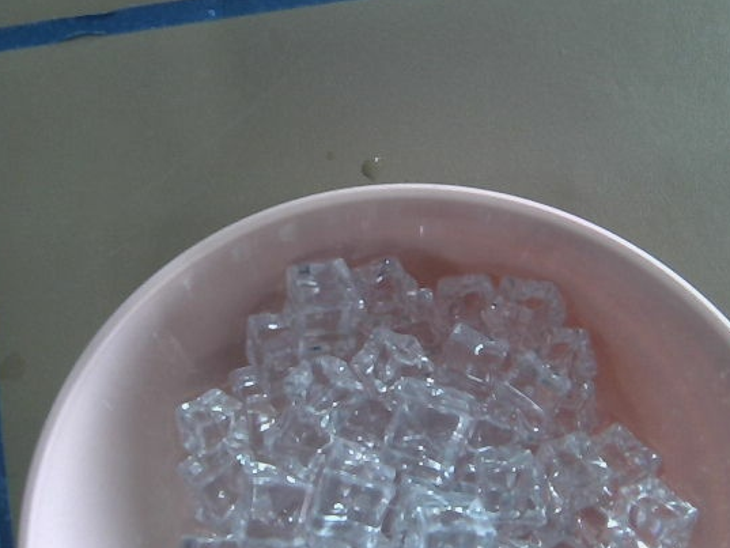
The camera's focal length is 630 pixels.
depth of the surface at x=193, y=110
Answer: 10.1 in
For this image, determine the depth of the surface at x=169, y=83.
Answer: 10.1 in
Give me the range from the camera to the surface at x=184, y=56.
Answer: 10.1 in
Could you tell me how far apart the surface at x=193, y=110 and the surface at x=169, y=83 really are?
Answer: 0.6 in
